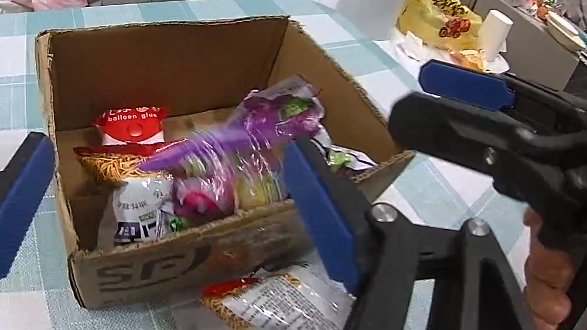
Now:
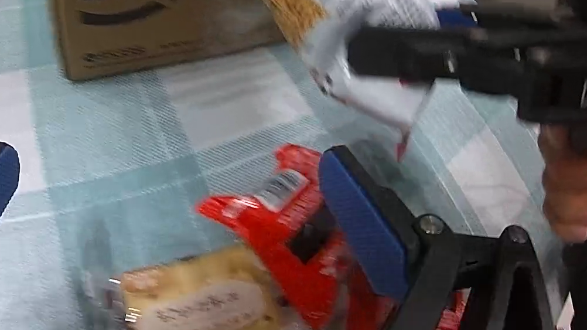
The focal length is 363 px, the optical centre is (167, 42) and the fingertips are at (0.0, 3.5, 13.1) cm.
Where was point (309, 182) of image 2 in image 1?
out of view
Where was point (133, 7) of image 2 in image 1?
[148, 282]
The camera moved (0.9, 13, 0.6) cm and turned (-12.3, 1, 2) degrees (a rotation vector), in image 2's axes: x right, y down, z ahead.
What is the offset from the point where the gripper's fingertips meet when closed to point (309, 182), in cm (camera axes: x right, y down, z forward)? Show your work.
In image 1: out of view, so can't triangulate
Estimated depth ≈ 17.1 cm
Right of the camera ≈ 7.5 cm
Down from the camera ≈ 7.4 cm
Offset = (right, down, depth) - fingertips = (7.5, 7.4, 17.1) - (0.0, 3.5, 13.1) = (7.5, 3.9, 4.0) cm
Between the fingers? no
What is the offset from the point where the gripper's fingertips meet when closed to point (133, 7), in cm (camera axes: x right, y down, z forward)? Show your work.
In image 1: (148, 282)
Lens distortion: too large to triangulate
Estimated depth ≈ 22.0 cm
Right of the camera = (x - centre x) · depth / focal length = (133 - 167) · 22.0 / 363 = -2.1 cm
Down from the camera = (y - centre y) · depth / focal length = (7 - 42) · 22.0 / 363 = -2.1 cm
Offset = (right, down, depth) - fingertips = (-2.1, -2.1, 22.0) - (0.0, 3.5, 13.1) = (-2.1, -5.6, 8.9) cm
Between the fingers? no
